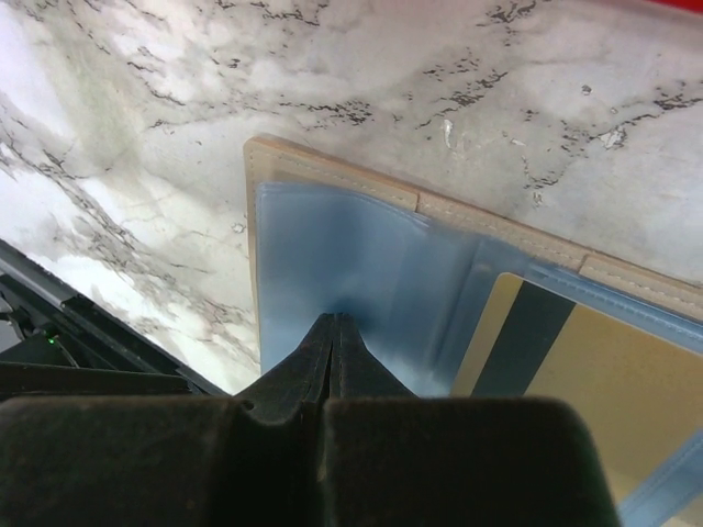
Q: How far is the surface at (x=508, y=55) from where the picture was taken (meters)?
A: 0.093
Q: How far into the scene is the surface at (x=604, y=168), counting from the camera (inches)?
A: 3.6
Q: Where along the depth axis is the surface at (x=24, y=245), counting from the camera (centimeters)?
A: 30.4
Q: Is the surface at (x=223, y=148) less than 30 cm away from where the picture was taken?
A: Yep
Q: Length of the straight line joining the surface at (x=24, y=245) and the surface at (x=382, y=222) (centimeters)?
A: 30.3
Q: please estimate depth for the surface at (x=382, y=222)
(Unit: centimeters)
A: 12.4
